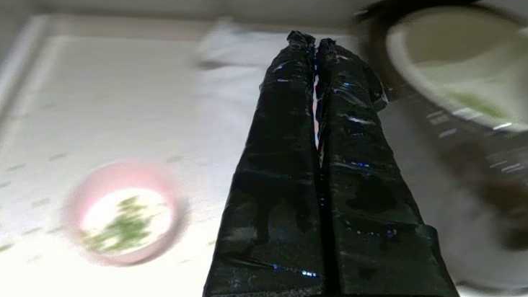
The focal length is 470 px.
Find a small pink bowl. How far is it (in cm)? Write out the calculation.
Position in the image: (122, 175)
Opposite edges: (66, 230), (178, 197)
Span in the image = sqrt((178 - 66)**2 + (230 - 197)**2) = 117 px
Real span ~ 12.5 cm
Depth = focal length * real span / span in the image = 470 * 12.5 / 117 = 50.2 cm
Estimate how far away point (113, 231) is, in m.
0.523
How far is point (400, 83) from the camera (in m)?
0.501
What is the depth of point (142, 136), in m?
0.636
